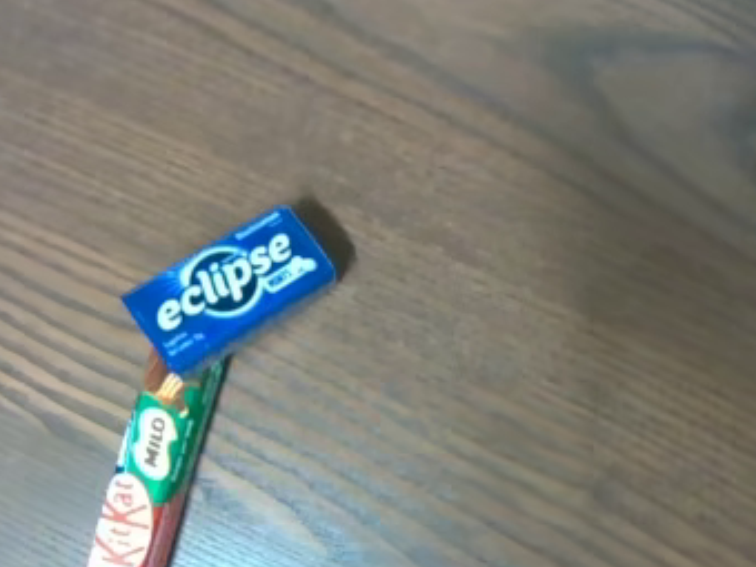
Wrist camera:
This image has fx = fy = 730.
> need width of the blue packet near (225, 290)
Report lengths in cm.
3.9 cm.
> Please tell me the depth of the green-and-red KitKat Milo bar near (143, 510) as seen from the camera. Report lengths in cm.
29.0 cm.
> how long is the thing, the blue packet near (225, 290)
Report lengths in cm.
7.6 cm.
